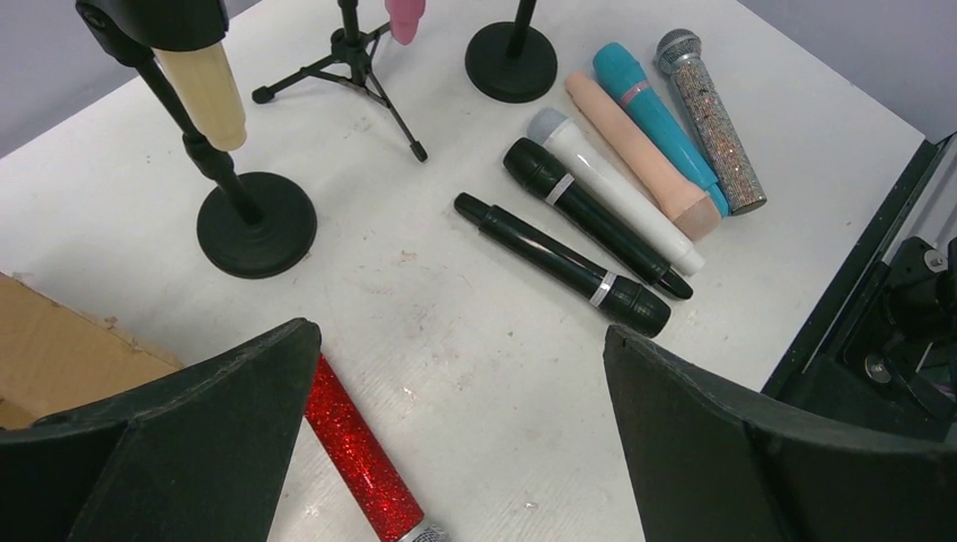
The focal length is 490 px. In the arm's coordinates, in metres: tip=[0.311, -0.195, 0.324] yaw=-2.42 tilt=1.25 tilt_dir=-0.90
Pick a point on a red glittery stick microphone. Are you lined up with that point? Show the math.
Red glittery stick microphone: at (393, 513)
Where the gripper would land, going straight down: (428, 417)
Offset right in the image: about -0.026 m
Offset up in the image: about -0.076 m
Image right, in the arm's axes = (cos(yaw), sin(yaw)) = (cos(-2.42), sin(-2.42)) = (-0.751, -0.661)
Image up, in the arm's axes = (-sin(yaw), cos(yaw)) = (0.661, -0.751)
Move = offset right * image right + offset up * image up = -0.026 * (-0.751, -0.661) + (-0.076) * (0.661, -0.751) = (-0.031, 0.074) m
Target = tip + move = (0.311, -0.195) + (-0.031, 0.074) = (0.280, -0.121) m
Length of the move = sqrt((-0.031)^2 + 0.074^2) = 0.080 m
Lined up (within 0.02 m)? 0.080 >= 0.02, so no
